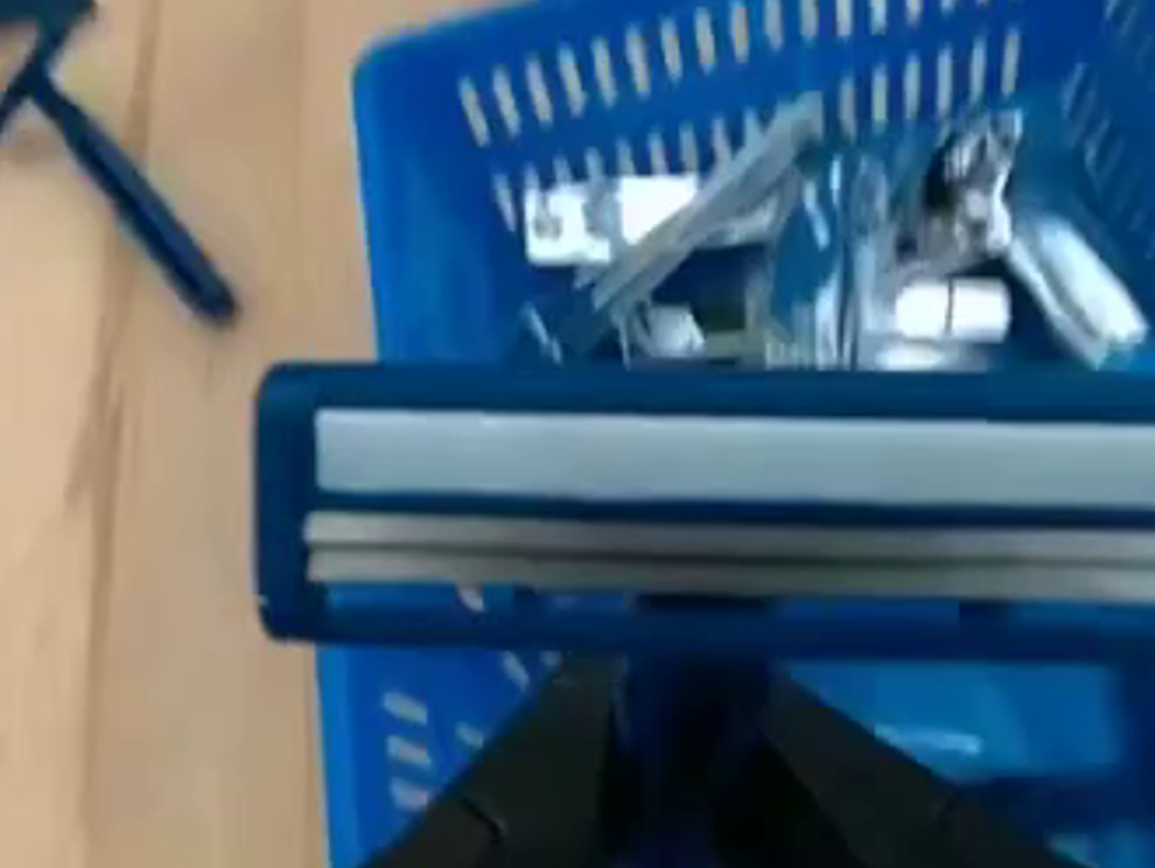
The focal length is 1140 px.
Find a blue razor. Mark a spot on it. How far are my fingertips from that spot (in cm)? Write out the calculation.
Where the fingertips would meet: pixel (653, 695), depth ≈ 10.9 cm
Blue razor: pixel (1034, 512), depth ≈ 6.2 cm
Forward = object depth − fingertip depth = 6.2 − 10.9 = -4.7 cm
Right of the fingertips ≈ 1.6 cm
Down from the fingertips ≈ -1.8 cm
Total distance = √(forward² + right² + down²) = √((-4.7)² + 1.6² + (-1.8)²) = 5.3 cm
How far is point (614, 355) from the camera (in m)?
0.237
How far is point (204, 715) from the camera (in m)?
0.230
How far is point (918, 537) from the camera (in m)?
0.062
